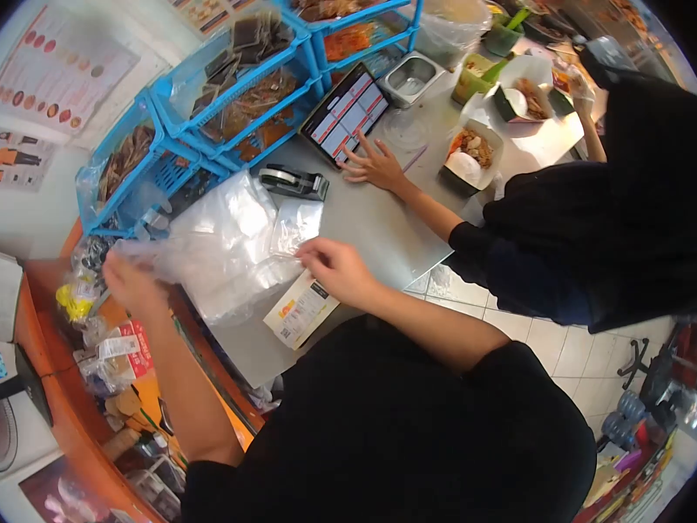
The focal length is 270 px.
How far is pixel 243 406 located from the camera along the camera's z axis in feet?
2.450

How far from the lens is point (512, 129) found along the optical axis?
0.624 metres

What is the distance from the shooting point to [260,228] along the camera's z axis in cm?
61.9

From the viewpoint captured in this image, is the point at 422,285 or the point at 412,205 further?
the point at 422,285

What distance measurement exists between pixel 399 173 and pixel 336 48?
14.36 inches

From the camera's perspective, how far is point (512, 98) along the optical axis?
573 mm

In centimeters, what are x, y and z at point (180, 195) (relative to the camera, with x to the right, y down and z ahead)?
(-48.7, -19.8, 65.5)

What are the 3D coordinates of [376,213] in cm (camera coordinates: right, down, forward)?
(7.1, -12.3, 67.5)

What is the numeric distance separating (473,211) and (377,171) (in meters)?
0.276

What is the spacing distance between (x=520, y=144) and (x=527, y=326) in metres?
1.295

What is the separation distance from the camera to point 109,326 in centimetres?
73.1

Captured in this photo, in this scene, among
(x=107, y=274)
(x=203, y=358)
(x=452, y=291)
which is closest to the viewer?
(x=107, y=274)

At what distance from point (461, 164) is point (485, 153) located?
0.102 meters

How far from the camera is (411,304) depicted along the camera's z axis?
15.55 inches

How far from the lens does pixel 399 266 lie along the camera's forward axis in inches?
26.07

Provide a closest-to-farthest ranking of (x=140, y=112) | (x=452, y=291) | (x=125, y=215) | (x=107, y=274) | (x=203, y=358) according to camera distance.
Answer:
(x=107, y=274), (x=140, y=112), (x=125, y=215), (x=203, y=358), (x=452, y=291)

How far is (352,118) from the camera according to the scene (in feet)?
1.978

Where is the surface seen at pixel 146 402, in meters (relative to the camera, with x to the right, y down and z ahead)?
(-0.827, 0.575, 0.750)

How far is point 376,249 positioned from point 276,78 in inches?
19.30

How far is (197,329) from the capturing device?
0.768 m

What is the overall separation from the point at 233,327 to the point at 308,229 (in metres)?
0.345

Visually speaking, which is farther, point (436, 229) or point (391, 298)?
point (436, 229)
